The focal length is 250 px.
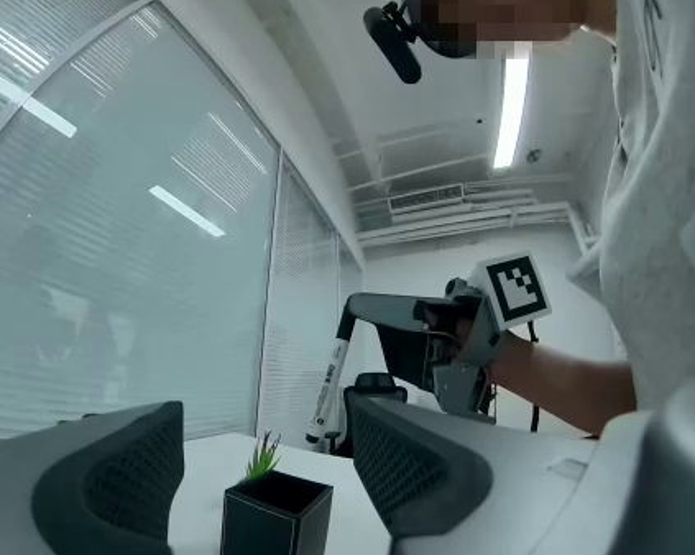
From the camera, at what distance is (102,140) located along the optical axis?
1.284 feet

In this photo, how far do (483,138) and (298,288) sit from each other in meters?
2.871

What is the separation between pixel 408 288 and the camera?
3352 millimetres

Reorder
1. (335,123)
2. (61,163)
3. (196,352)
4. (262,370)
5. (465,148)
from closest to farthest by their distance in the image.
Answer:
(61,163) → (196,352) → (262,370) → (335,123) → (465,148)

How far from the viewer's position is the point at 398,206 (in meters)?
2.963

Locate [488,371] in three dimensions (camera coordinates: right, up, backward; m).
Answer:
(0.139, -0.088, -0.227)

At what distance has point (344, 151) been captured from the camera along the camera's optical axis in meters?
2.911

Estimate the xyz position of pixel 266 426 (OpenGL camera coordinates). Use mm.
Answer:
(-320, -656, -942)

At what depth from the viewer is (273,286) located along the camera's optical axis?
115.1cm

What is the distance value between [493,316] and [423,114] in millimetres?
2870

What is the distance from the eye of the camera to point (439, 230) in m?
3.111

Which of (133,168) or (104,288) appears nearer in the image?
(104,288)

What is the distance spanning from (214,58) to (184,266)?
3.446 ft

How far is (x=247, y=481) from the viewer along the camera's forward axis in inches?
8.60

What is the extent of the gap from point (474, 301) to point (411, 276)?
3.269 meters

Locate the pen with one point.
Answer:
(329, 385)

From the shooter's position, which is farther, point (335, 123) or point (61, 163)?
point (335, 123)

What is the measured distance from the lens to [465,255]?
11.157 feet
